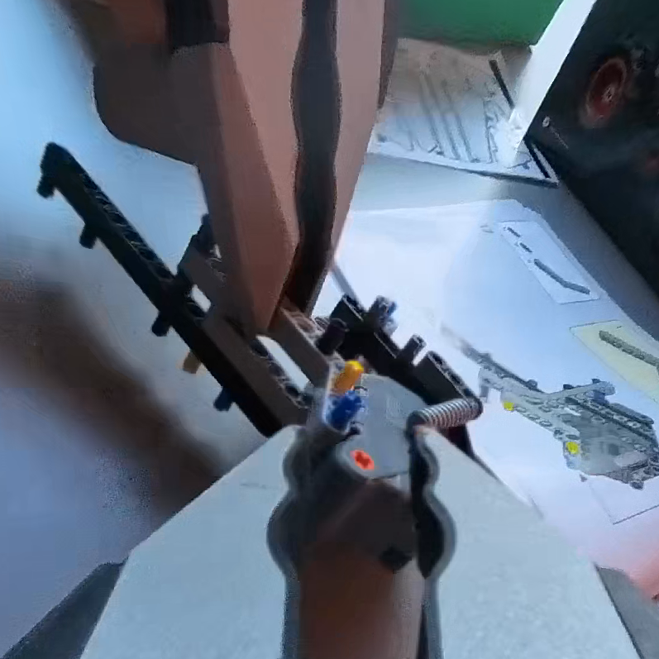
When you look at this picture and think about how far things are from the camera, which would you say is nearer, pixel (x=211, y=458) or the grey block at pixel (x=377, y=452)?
the grey block at pixel (x=377, y=452)

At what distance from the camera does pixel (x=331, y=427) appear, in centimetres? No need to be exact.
about 15 cm

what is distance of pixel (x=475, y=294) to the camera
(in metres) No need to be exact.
about 0.28 m

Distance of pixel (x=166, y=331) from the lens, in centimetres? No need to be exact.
about 21 cm

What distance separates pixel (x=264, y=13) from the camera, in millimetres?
about 161 mm

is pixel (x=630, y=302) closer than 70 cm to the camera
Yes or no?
yes

